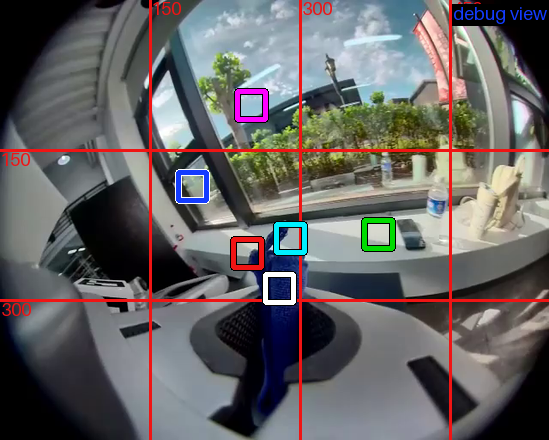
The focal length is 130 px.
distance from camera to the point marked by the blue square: 113.1cm
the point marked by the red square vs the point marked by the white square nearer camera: The point marked by the white square
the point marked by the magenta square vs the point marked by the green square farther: The point marked by the magenta square
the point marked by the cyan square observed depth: 64.9cm
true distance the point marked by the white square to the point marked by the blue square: 141.9cm
